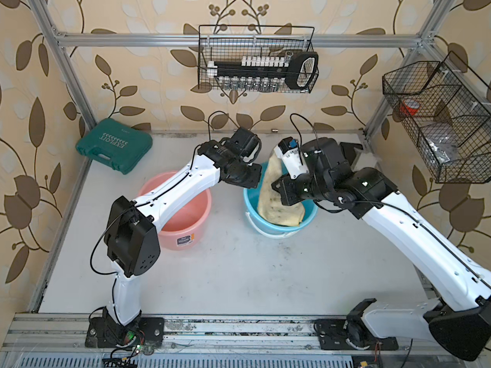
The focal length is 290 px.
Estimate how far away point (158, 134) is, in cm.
122.3
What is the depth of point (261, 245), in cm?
91.4
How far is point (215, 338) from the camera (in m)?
0.750
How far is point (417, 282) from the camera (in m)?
0.841
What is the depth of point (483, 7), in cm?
74.1
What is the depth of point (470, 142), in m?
0.731
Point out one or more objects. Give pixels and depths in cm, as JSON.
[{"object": "green plastic tool case", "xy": [121, 145], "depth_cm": 110.9}, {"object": "silver foil bag", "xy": [441, 138], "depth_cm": 74.6}]
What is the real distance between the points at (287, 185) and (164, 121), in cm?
73.2
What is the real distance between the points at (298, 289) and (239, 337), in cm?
21.2
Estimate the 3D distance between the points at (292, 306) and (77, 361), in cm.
57.8
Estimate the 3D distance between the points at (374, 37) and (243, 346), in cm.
102.1
